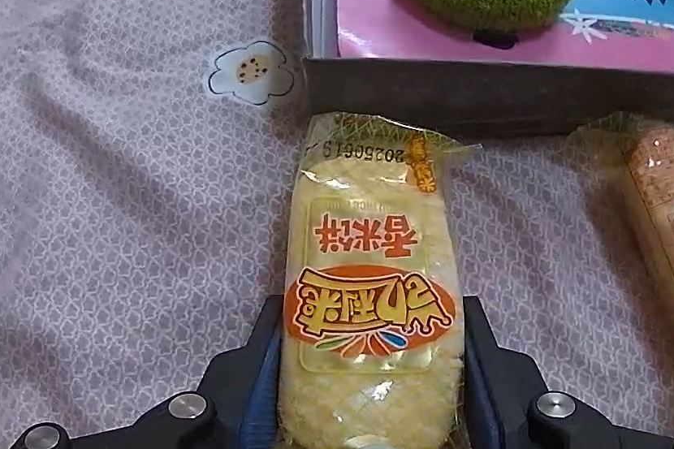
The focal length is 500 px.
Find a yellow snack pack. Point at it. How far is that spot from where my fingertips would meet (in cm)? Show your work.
Where the fingertips would meet: at (376, 311), depth ≈ 13.1 cm
Yellow snack pack: at (373, 340), depth ≈ 9.8 cm
Forward = object depth - fingertip depth = 9.8 - 13.1 = -3.3 cm
Right of the fingertips ≈ 0.0 cm
Down from the fingertips ≈ -0.2 cm
Straight-line distance = √(forward² + right² + down²) = √((-3.3)² + 0.0² + (-0.2)²) = 3.3 cm
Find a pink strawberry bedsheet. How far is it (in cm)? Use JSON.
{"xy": [17, 161], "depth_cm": 13.8}
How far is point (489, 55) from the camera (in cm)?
18.0
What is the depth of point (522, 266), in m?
0.138
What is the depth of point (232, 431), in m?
0.072
